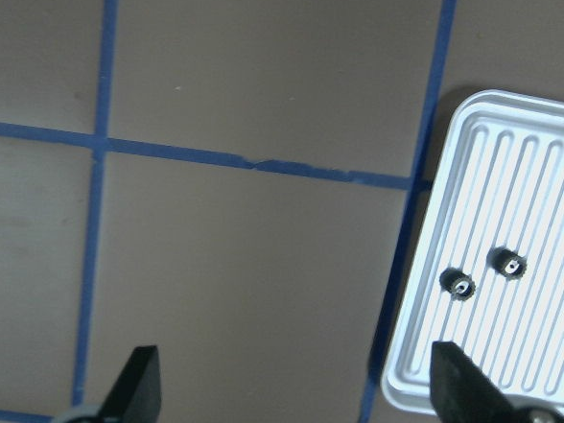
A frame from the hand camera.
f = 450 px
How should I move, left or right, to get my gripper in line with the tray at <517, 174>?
right

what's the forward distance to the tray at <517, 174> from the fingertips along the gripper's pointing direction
0.183 metres

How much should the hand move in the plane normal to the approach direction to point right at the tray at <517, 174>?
right by 0.182 metres, then up by 0.052 metres

